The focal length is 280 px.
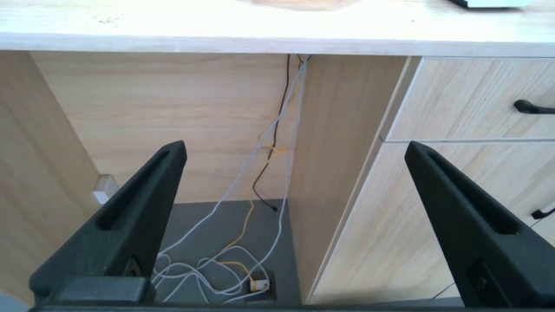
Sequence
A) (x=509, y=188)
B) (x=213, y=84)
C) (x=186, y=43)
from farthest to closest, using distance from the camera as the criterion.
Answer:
(x=213, y=84) → (x=509, y=188) → (x=186, y=43)

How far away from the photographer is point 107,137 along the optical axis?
985 mm

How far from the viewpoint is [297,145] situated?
103.1 cm

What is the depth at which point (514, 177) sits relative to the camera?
0.569 m

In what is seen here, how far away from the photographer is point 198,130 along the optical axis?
0.990 metres

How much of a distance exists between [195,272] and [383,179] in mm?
852

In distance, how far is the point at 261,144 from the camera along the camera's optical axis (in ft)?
3.439

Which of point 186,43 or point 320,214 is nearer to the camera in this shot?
point 186,43

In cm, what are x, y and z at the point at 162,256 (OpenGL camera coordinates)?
(-43.4, -36.5, -112.1)

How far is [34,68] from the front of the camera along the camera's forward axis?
775 mm

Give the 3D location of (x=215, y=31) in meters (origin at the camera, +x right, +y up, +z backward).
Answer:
(-0.064, 0.144, -0.314)

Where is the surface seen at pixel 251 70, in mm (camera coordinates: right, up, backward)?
(-66, 268, -837)

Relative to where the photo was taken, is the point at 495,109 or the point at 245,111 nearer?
the point at 495,109

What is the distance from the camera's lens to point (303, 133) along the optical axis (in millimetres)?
925

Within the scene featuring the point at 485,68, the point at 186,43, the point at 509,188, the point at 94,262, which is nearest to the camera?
the point at 94,262

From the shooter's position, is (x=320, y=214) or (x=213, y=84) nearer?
(x=320, y=214)

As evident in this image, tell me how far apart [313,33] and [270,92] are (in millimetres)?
581

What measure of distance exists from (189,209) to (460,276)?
1.236 metres

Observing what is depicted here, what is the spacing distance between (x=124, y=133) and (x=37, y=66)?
28.8 cm

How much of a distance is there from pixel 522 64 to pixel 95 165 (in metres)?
1.212

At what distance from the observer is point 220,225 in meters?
1.200

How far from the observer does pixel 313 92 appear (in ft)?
2.514

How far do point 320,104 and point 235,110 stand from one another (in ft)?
1.084
